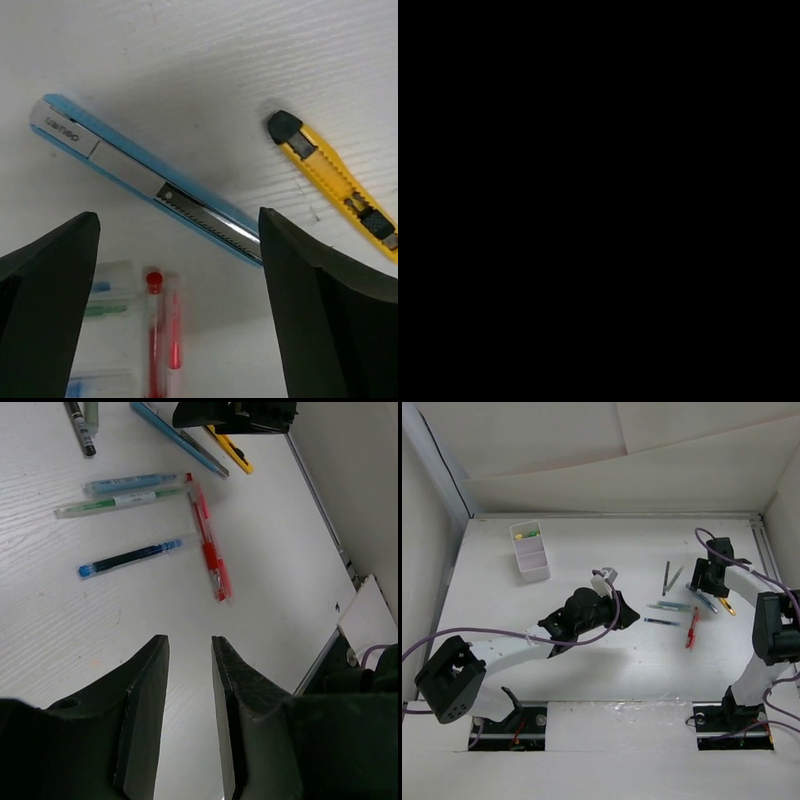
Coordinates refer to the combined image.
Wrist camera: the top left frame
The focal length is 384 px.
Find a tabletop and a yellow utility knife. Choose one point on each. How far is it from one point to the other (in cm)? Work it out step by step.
Tabletop: pixel (286, 11), depth ≈ 14.8 cm
Yellow utility knife: pixel (343, 188), depth ≈ 16.8 cm
Gap across the image ≈ 7.6 cm
Depth gap = 16.8 - 14.8 = 2.0 cm
Straight-line distance = √(gap across the image² + depth gap²) = √(7.6² + 2.0²) = 7.9 cm
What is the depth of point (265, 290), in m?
0.196
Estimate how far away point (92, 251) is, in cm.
13.8
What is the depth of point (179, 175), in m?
0.172
